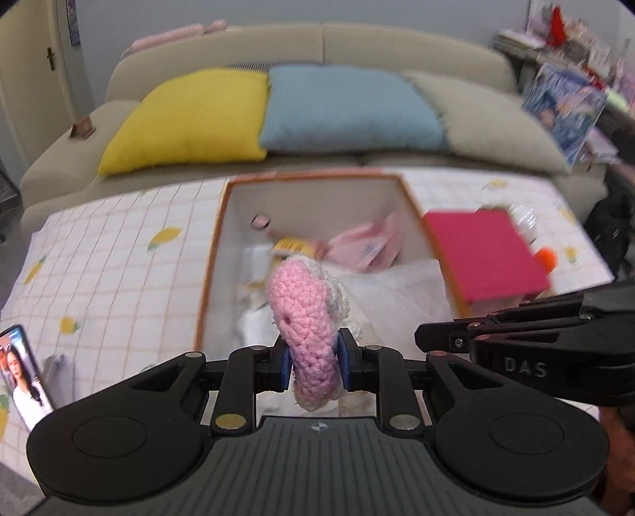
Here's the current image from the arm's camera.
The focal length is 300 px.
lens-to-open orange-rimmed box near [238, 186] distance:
339 mm
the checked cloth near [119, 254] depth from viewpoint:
413 mm
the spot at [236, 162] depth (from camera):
587 mm
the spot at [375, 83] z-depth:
654 mm
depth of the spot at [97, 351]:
299 mm
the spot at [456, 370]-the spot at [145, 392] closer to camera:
the spot at [145, 392]
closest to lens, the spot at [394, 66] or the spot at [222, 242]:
the spot at [222, 242]
